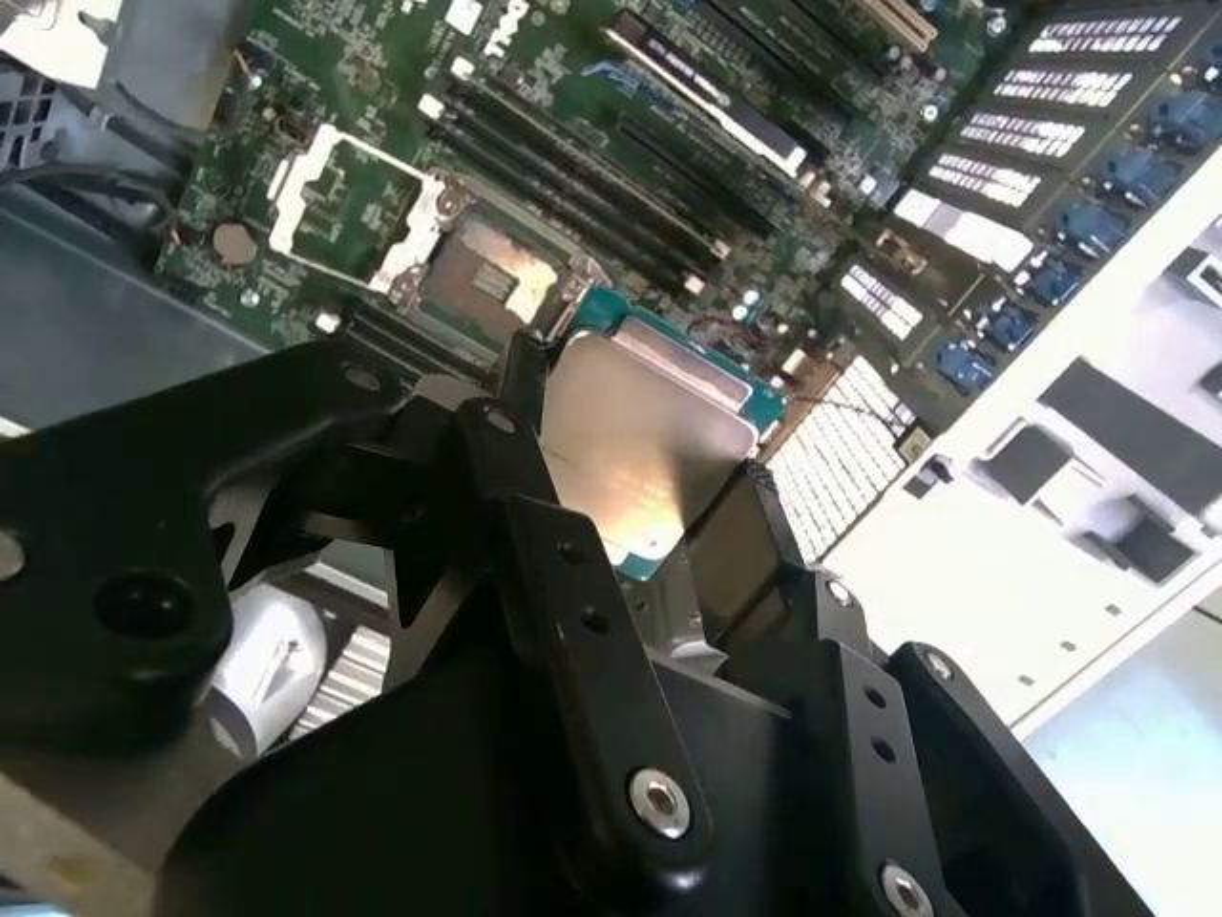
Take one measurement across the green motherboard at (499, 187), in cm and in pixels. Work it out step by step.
Actual size ≈ 33.9 cm
Edge pixels: (188, 187), (898, 187)
Size in pixels = 898 − 188 = 710 px
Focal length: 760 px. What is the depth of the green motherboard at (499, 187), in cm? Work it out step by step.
Distance from the camera = focal length × actual size ÷ size in pixels = 760 × 33.9 ÷ 710 = 36.3 cm
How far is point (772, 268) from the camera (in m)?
0.38
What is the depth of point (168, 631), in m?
0.06
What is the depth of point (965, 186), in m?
0.32
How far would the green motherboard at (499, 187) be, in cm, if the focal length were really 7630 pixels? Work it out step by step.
Distance from the camera = focal length × actual size ÷ size in pixels = 7630 × 33.9 ÷ 710 = 364.3 cm
